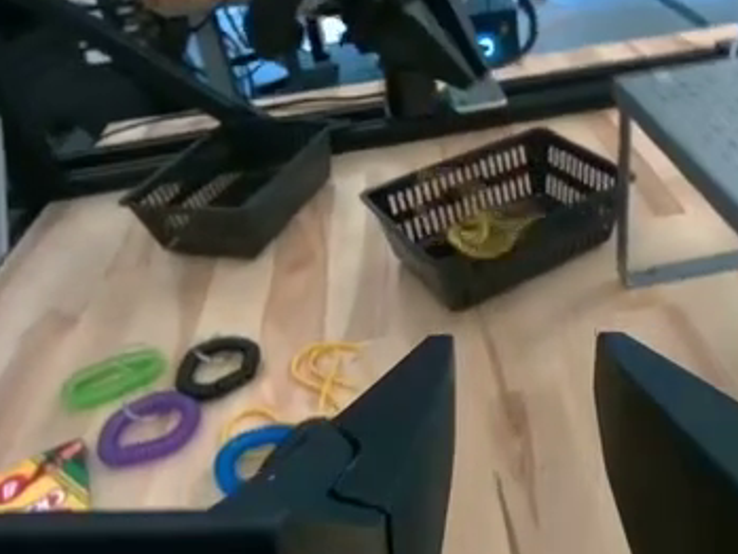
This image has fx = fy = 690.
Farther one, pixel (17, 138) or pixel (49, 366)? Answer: pixel (17, 138)
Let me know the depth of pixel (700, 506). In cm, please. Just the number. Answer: 6.7
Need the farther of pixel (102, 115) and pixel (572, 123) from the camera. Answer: pixel (102, 115)
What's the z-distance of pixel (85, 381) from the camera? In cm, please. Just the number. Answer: 45.2
